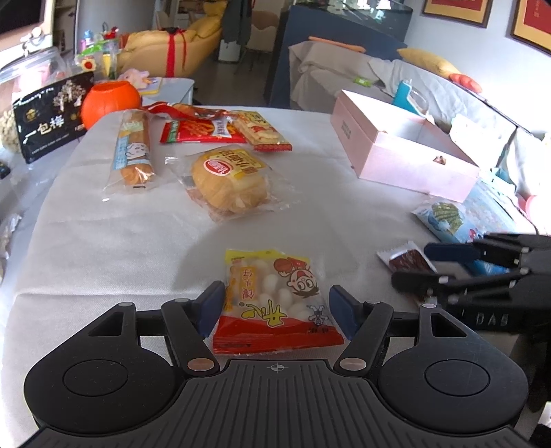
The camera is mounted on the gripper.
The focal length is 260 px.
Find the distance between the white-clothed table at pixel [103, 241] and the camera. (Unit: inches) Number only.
6.6

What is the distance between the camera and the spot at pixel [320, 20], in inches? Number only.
53.9

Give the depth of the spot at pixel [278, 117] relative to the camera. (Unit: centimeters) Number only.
41.0

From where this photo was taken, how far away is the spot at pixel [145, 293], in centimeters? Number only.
14.9

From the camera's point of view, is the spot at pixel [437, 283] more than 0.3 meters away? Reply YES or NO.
NO

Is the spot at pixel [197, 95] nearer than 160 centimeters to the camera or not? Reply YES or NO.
NO

